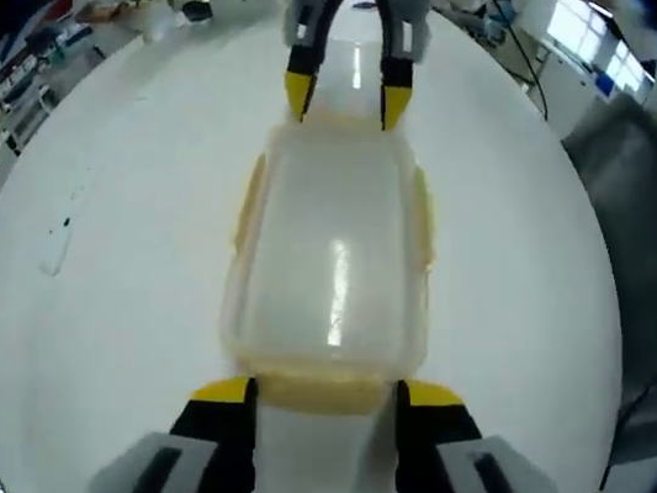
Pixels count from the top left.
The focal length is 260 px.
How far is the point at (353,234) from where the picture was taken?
approx. 15.5 cm
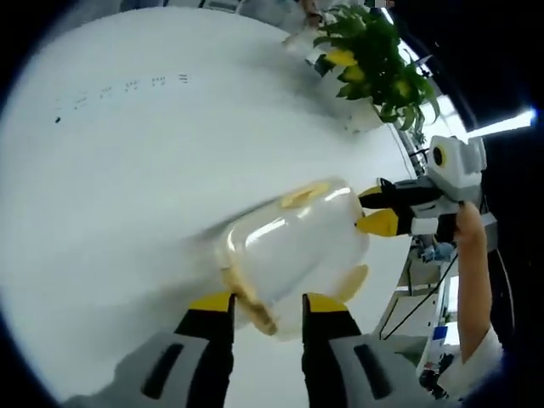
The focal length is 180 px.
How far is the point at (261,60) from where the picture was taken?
approx. 32.0 cm
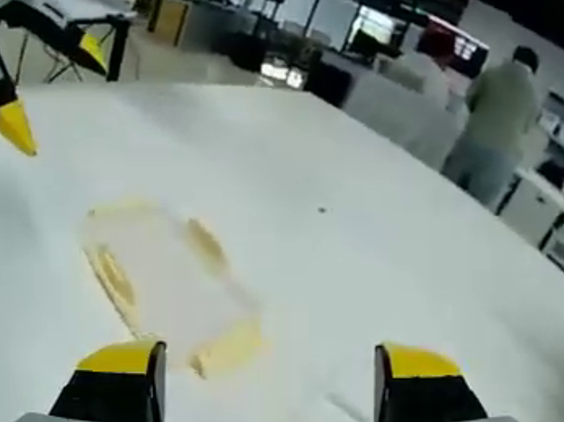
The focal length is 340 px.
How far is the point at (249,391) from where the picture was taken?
approx. 22.9 cm
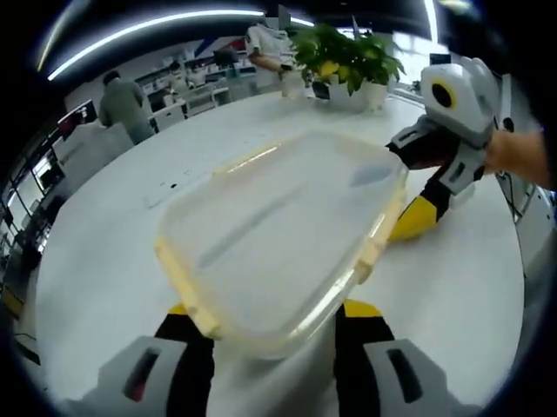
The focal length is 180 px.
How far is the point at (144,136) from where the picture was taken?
approx. 159.8 cm
